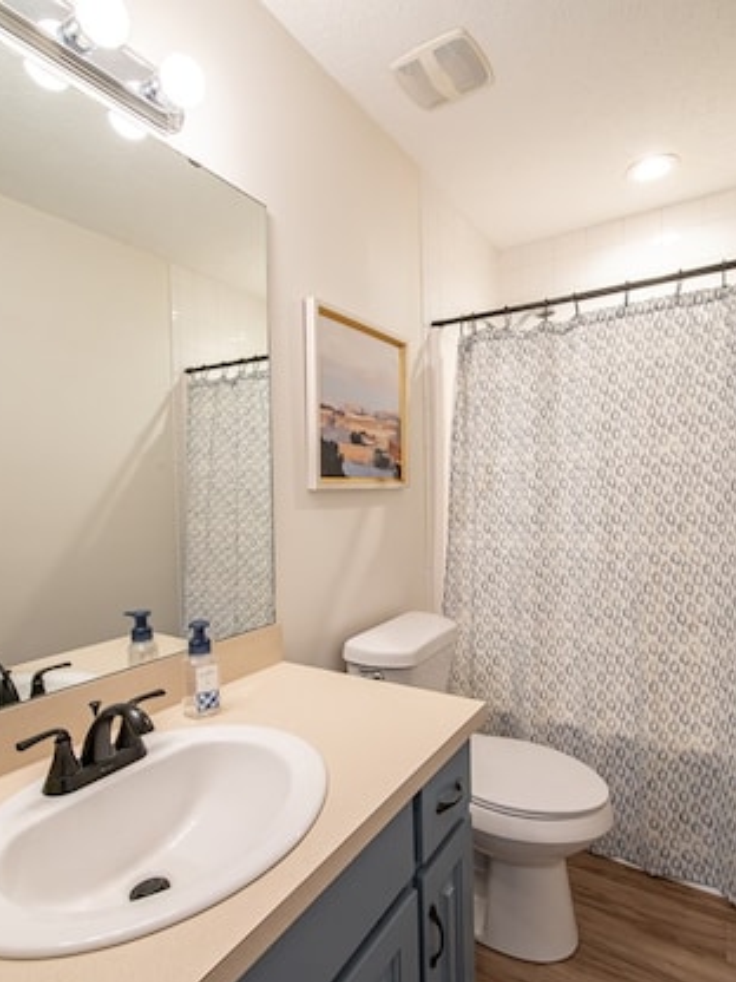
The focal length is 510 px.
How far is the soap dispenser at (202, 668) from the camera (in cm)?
97.1
